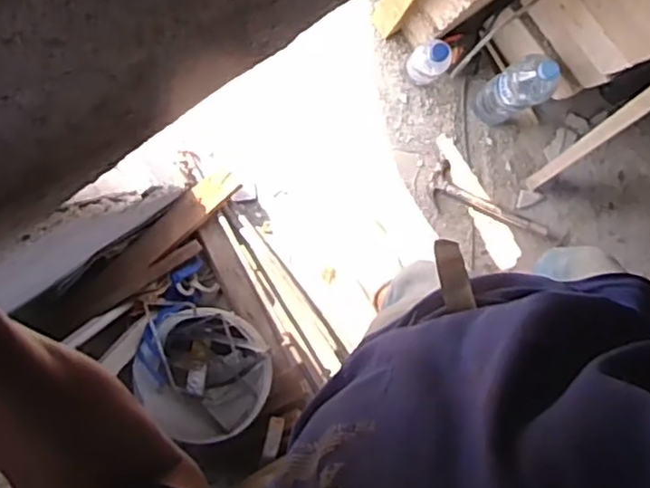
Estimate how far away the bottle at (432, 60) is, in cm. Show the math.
Endpoints: (409, 79), (449, 45)
True span ≈ 10.2 cm
Span in pixels = √((449 − 409)² + (79 − 45)²) = 52 px
Focal length ≈ 640 px
Distance from the camera = focal length × true span / span in pixels = 640 × 10.2 / 52 = 125.5 cm
